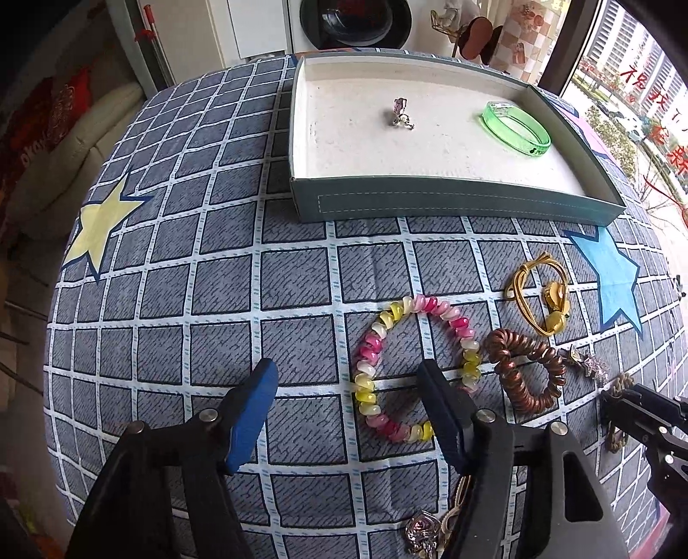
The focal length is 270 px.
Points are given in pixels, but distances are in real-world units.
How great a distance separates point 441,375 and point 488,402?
0.045 metres

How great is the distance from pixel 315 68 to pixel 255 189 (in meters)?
0.177

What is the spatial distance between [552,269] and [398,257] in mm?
114

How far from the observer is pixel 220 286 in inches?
5.41

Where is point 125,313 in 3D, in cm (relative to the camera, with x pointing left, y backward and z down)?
(14.7, -13.1, 1.3)

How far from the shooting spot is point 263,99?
0.209 meters

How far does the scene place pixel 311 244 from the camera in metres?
0.147

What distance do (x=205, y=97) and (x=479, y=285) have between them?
0.351 metres

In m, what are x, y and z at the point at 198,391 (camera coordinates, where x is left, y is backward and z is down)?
(0.077, -0.117, 0.051)

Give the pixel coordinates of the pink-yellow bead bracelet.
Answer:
[377, 339]

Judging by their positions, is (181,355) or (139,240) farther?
(139,240)

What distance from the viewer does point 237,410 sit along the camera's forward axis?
0.246ft

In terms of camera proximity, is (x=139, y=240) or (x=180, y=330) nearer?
(x=180, y=330)

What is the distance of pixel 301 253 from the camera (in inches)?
5.68

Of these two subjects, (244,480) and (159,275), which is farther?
(159,275)

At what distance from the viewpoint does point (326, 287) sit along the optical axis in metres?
0.137

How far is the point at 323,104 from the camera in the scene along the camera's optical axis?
19.7 cm

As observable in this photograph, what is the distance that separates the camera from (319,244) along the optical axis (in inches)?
5.77
